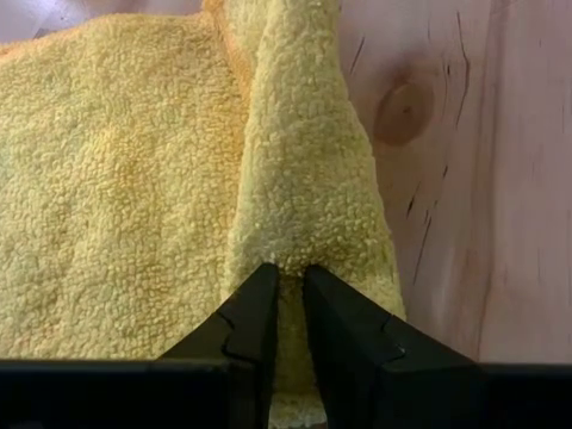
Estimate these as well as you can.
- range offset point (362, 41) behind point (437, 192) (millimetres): 21
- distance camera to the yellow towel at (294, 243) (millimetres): 106
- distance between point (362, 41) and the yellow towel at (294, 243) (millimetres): 86
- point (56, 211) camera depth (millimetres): 128
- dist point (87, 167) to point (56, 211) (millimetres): 18
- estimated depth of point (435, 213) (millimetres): 122
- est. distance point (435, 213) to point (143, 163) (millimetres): 98
